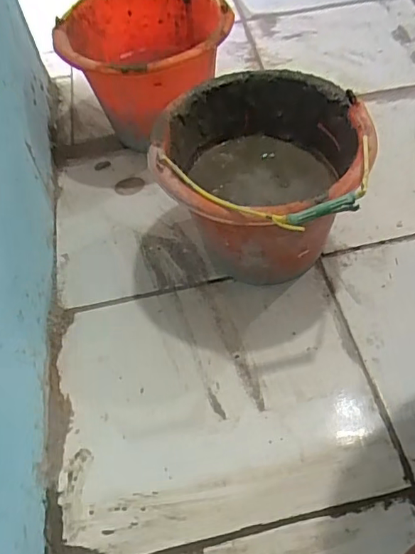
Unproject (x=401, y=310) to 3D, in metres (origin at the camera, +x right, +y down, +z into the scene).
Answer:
(0.268, 0.046, 0.691)

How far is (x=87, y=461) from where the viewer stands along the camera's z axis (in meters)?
0.61

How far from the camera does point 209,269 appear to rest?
789 mm

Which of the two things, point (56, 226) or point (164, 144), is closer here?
point (164, 144)

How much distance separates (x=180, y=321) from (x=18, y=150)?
0.35m

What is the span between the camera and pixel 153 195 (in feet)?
2.98

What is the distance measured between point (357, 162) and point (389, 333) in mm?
232

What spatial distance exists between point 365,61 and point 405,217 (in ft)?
1.59

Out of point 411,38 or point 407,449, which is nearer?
point 407,449

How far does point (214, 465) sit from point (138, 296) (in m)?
0.28

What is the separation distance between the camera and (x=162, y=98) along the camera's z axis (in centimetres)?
87.7

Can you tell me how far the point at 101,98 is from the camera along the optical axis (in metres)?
0.90

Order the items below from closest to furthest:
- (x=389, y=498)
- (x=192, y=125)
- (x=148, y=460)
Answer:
(x=389, y=498), (x=148, y=460), (x=192, y=125)

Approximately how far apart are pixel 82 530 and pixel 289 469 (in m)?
0.24

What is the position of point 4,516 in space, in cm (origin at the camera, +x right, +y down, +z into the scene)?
(-18.7, 22.1, 47.1)

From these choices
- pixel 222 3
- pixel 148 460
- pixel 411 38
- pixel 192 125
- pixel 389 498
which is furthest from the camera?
pixel 411 38

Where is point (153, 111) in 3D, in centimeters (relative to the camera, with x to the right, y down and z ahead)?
(-8.9, -27.6, 89.8)

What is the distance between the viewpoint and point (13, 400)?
1.886ft

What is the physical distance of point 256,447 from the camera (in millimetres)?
595

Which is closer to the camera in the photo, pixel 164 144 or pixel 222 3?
pixel 164 144

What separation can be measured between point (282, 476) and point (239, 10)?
1141 mm

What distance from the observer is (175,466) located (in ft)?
1.94

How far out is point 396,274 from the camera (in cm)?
73.0
